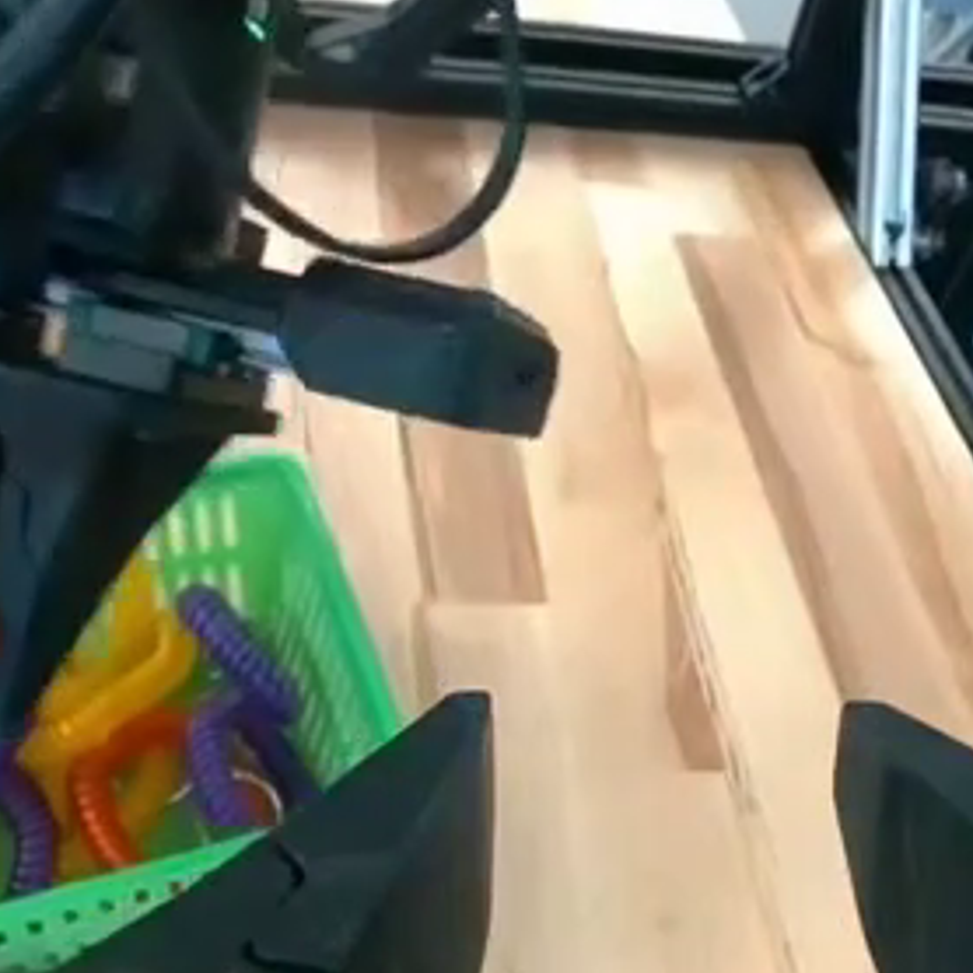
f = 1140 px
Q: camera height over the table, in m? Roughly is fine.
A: 0.28 meters
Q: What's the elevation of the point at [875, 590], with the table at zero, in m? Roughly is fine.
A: 0.00 meters
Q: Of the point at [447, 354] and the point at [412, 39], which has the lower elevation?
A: the point at [412, 39]
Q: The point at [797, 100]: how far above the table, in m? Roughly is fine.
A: 0.02 meters
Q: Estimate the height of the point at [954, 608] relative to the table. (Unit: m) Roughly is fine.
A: 0.00 meters
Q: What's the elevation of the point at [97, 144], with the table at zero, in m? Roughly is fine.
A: 0.17 meters
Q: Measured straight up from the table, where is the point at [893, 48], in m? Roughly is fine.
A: 0.07 meters
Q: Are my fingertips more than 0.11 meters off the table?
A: yes
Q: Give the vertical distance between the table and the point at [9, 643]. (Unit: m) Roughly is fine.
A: 0.09 meters
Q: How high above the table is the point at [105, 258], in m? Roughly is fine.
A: 0.16 meters
